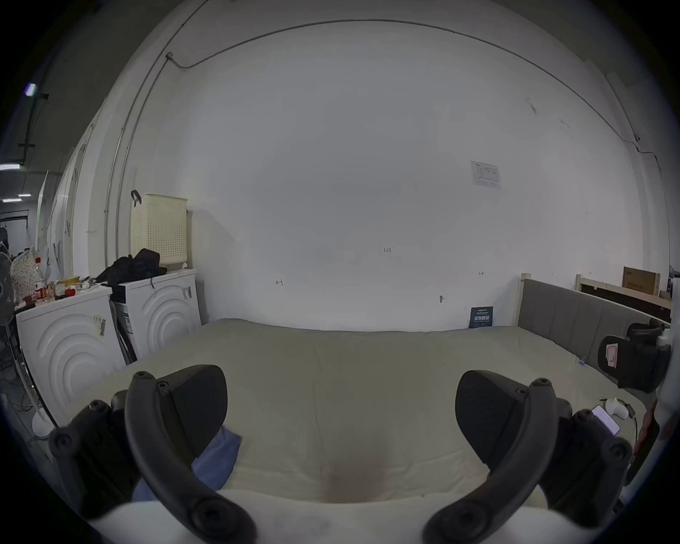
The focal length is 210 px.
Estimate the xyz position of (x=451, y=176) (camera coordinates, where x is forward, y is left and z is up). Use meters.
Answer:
(1.078, -0.699, 0.601)

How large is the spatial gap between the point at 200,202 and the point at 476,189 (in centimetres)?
194.7

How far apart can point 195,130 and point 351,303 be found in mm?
1917

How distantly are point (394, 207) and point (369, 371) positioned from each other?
0.898 metres

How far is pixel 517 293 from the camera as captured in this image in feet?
3.593

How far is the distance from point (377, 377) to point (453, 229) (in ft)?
3.107

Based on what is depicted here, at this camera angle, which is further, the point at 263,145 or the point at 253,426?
the point at 263,145

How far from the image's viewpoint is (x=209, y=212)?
1.272 metres

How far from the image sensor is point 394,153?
3.608 ft

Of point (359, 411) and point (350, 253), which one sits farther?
point (350, 253)

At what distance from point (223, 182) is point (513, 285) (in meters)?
2.161

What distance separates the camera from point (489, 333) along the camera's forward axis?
1.069 metres

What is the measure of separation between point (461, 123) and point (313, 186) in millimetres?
1125

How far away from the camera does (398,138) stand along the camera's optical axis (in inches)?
42.62

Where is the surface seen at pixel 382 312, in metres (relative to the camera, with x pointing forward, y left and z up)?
(1.221, -0.257, -0.248)

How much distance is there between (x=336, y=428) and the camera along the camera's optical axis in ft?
1.650

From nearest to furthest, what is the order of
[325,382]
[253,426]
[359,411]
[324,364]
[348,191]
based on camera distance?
[253,426], [359,411], [325,382], [324,364], [348,191]

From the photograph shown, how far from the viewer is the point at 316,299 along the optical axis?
1253mm

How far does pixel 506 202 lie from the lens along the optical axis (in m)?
1.043

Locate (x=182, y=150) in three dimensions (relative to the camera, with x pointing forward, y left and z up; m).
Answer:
(1.231, 1.371, 1.059)

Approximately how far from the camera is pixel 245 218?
1.243 metres

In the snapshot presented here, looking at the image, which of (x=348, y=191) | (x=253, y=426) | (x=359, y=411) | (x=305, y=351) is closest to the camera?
(x=253, y=426)
